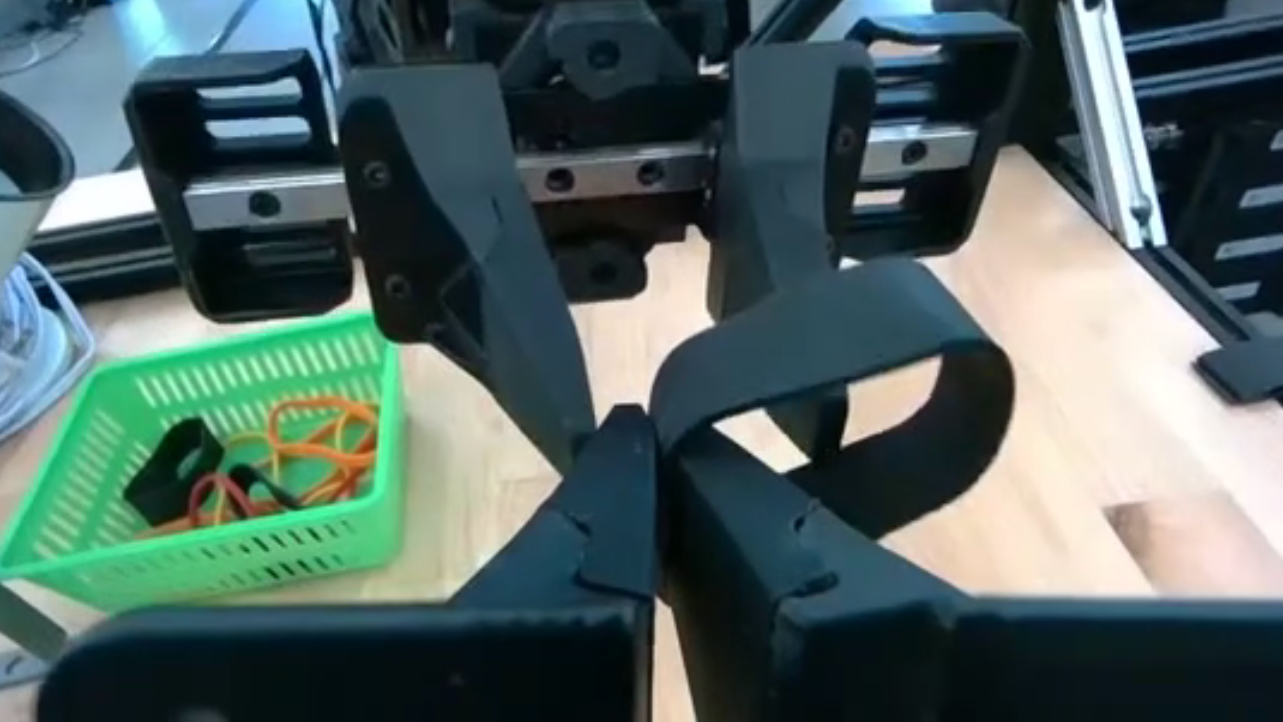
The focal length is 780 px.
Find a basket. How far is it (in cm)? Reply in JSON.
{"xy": [200, 389], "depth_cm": 37.4}
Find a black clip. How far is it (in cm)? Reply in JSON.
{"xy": [188, 454], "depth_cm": 37.4}
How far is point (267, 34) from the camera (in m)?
3.238
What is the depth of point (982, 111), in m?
0.170
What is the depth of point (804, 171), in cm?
13.5
